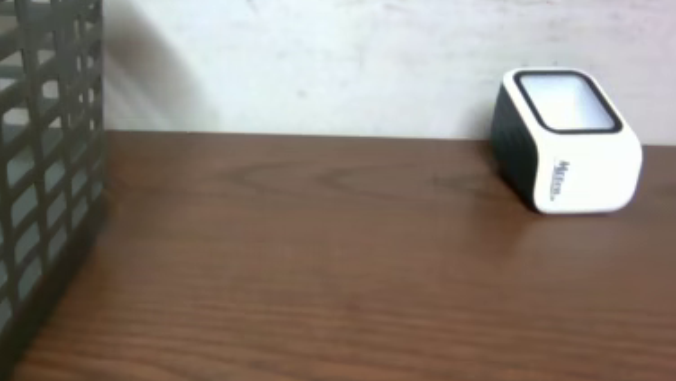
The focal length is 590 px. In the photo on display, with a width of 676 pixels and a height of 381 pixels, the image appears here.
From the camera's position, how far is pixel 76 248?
36.2cm

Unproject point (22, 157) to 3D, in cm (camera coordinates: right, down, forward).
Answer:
(-15.1, -1.6, 26.1)

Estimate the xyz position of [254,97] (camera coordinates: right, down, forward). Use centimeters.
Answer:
(-8.4, -9.1, 57.5)

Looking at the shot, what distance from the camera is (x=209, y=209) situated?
0.46m

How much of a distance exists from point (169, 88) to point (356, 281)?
289 millimetres

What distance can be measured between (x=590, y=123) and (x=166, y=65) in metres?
0.37

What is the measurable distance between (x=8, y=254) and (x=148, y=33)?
1.081 ft

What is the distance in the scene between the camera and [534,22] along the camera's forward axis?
0.57 meters

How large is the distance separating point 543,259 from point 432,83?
21.5 centimetres

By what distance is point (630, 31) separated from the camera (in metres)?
0.59

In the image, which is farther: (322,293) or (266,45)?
(266,45)

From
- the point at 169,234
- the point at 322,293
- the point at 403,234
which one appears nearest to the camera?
the point at 322,293

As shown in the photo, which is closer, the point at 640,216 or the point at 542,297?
the point at 542,297

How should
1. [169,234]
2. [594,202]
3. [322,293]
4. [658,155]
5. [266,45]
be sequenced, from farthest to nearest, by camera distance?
[658,155]
[266,45]
[594,202]
[169,234]
[322,293]

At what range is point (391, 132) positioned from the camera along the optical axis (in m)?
0.61

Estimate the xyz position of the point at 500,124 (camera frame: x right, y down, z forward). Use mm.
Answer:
(141, -57, 549)

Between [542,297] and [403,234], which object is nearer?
[542,297]

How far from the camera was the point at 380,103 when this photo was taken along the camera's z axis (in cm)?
59.3

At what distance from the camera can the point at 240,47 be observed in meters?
0.55

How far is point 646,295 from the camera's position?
16.98 inches

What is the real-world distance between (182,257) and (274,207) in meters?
0.10

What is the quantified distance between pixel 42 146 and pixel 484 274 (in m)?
0.30

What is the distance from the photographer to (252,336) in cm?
34.1
